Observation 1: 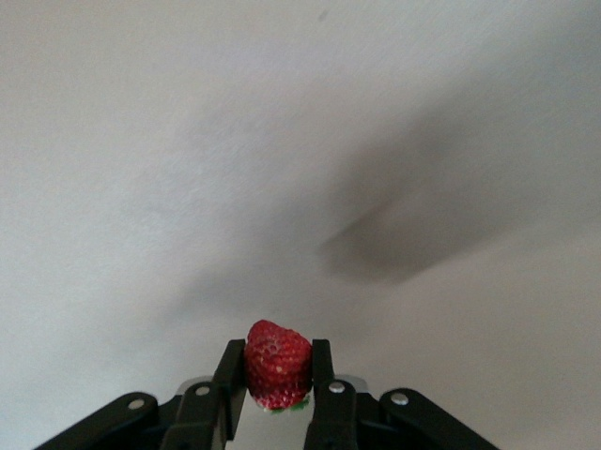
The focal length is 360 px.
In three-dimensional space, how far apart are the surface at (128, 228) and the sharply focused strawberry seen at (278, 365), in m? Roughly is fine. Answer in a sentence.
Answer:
The estimated distance from the sharply focused strawberry seen at (278, 365) to the surface at (128, 228) is 0.13 metres.
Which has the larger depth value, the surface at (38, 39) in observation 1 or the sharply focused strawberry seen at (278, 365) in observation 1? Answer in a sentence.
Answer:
Comparing how far the surface at (38, 39) in observation 1 and the sharply focused strawberry seen at (278, 365) in observation 1 are from the camera, the farther is the surface at (38, 39) in observation 1.
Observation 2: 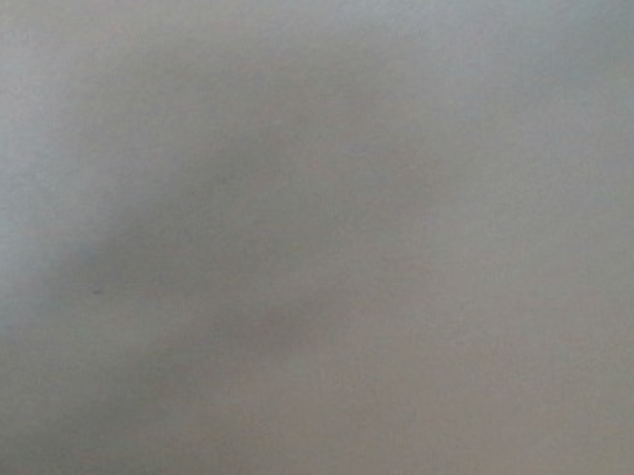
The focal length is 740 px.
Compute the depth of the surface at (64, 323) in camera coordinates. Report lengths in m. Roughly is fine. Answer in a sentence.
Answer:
The surface at (64, 323) lies at roughly 0.40 metres from the camera.
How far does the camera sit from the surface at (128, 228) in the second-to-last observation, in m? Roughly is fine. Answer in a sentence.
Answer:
The distance between the camera and the surface at (128, 228) in the second-to-last observation comes out to 0.21 metres.
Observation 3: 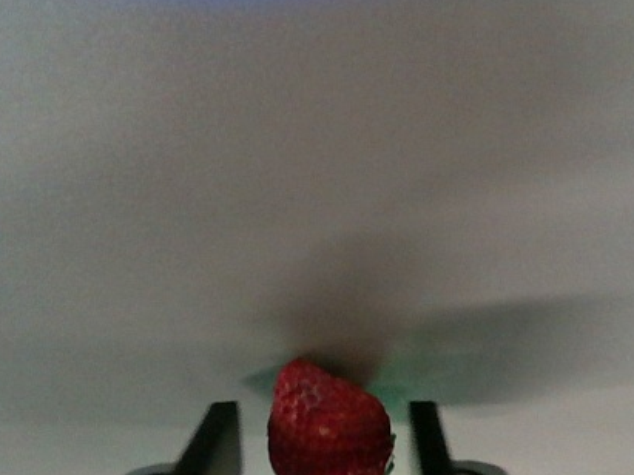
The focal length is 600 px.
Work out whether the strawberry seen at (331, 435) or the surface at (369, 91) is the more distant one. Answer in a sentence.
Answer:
Of the pair the strawberry seen at (331, 435) and the surface at (369, 91), the one farther out is the strawberry seen at (331, 435).
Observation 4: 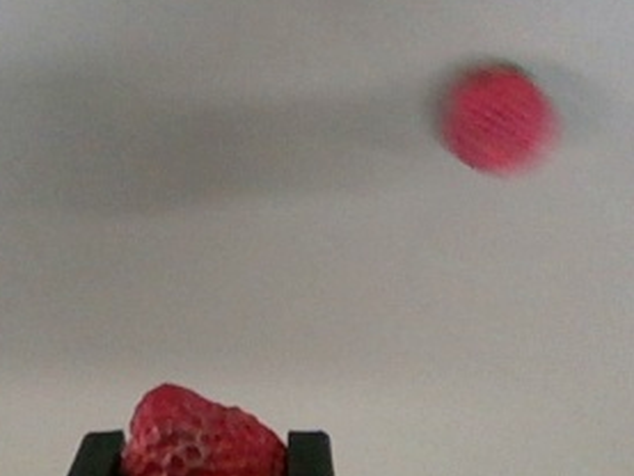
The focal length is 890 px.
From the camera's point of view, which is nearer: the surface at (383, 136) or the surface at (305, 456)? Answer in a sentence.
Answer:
Of the two, the surface at (383, 136) and the surface at (305, 456), the one nearest the camera is the surface at (305, 456).
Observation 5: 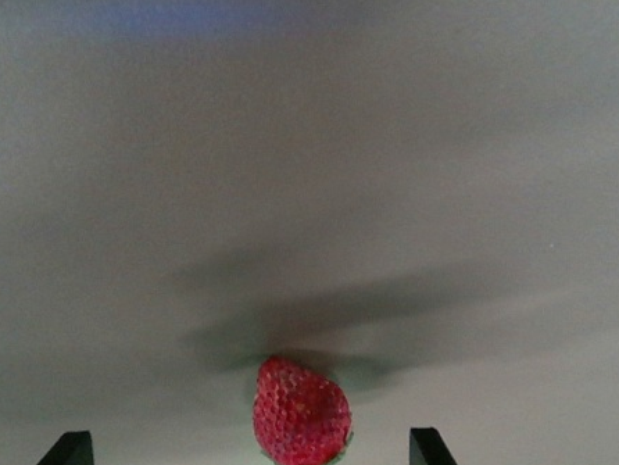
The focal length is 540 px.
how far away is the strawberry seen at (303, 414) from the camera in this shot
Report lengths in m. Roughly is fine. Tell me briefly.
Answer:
The depth of the strawberry seen at (303, 414) is 0.16 metres.
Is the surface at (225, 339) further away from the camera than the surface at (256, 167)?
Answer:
Yes
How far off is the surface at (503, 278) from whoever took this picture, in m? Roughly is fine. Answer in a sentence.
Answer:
The surface at (503, 278) appears at a camera distance of 0.15 metres.
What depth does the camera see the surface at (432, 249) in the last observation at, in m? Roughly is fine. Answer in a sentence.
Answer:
The depth of the surface at (432, 249) in the last observation is 0.14 metres.
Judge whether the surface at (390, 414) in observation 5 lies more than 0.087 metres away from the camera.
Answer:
Yes
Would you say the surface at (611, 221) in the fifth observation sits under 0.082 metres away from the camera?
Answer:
No
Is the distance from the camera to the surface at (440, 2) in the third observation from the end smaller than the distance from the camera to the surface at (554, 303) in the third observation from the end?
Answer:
Yes
